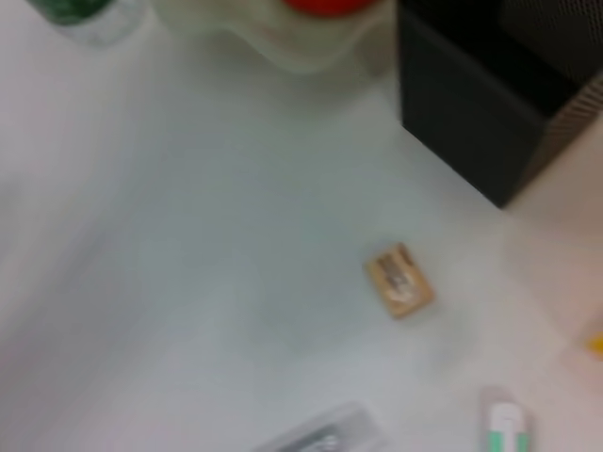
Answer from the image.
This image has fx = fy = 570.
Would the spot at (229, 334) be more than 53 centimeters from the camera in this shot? No
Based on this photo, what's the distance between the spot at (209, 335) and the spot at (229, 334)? 1.1 centimeters
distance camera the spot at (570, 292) 27.0 centimeters
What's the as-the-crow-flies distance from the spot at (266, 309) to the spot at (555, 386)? 14.1 centimeters
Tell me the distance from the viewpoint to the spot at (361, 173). 30.4 centimeters
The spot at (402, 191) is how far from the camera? 29.7 centimeters
